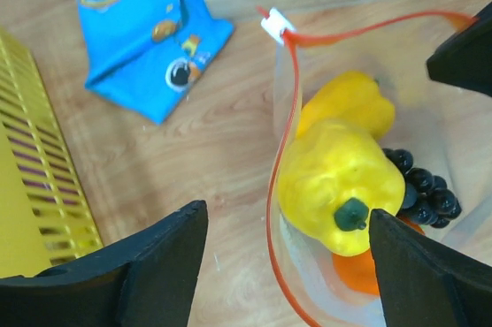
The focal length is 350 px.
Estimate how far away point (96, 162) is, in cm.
41.8
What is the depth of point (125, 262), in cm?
8.2
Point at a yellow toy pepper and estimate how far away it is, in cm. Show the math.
Position in the image: (337, 176)
Edge pixels: (301, 230), (374, 139)
Size in pixels = √((374 - 301)² + (230 - 139)²) = 117 px
True size ≈ 6.9 cm
Depth = focal length · true size / size in pixels = 350 · 6.9 / 117 = 20.6 cm
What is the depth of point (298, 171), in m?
0.20
